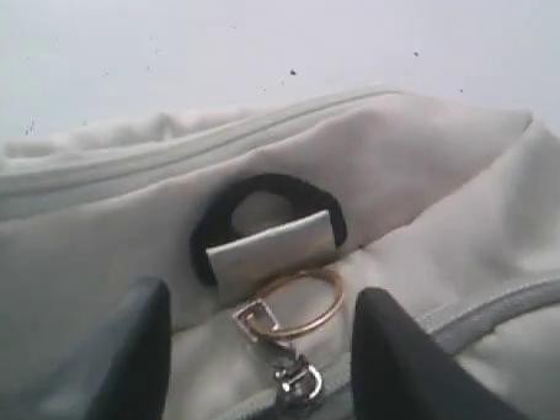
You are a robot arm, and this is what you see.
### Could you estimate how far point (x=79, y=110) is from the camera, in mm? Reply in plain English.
The camera sees point (x=79, y=110) at a depth of 356 millimetres.

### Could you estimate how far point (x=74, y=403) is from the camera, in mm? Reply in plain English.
The camera sees point (x=74, y=403) at a depth of 75 millimetres.

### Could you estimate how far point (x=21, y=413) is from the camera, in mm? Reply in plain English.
The camera sees point (x=21, y=413) at a depth of 73 millimetres.

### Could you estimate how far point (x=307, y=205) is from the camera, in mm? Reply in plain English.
The camera sees point (x=307, y=205) at a depth of 225 millimetres.

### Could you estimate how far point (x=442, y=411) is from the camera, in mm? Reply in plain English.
The camera sees point (x=442, y=411) at a depth of 78 millimetres.

